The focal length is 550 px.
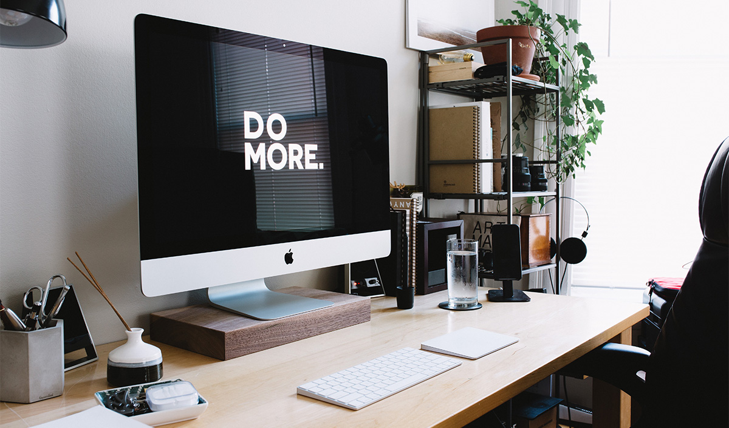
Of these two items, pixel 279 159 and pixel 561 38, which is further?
pixel 561 38

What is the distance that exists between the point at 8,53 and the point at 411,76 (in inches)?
53.6

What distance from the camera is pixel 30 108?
1.08 meters

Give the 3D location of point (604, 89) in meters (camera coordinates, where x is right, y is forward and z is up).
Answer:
(1.09, 2.52, 0.57)

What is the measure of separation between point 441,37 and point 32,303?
171cm

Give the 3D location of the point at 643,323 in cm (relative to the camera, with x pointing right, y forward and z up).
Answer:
(114, 227, -45)

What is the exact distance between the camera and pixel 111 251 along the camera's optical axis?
1.21m

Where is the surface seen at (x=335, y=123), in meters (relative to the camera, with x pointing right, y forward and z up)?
(-0.08, 1.42, 0.23)

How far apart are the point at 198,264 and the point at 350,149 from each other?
546 mm

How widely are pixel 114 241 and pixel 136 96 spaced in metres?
0.37

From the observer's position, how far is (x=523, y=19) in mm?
2314

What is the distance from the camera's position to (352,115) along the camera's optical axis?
4.83ft

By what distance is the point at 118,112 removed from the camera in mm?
1216

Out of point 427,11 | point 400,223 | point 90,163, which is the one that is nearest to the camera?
point 90,163

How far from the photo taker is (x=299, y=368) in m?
1.04

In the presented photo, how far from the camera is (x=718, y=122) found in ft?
7.77

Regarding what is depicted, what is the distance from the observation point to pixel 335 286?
1749mm

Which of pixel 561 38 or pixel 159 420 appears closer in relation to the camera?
pixel 159 420

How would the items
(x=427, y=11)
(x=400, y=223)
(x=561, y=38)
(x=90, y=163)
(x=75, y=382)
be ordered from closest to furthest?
(x=75, y=382), (x=90, y=163), (x=400, y=223), (x=427, y=11), (x=561, y=38)

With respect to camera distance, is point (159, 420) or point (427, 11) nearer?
point (159, 420)

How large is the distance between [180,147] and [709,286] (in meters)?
0.99

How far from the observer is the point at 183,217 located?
108 centimetres

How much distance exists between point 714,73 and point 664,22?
303mm
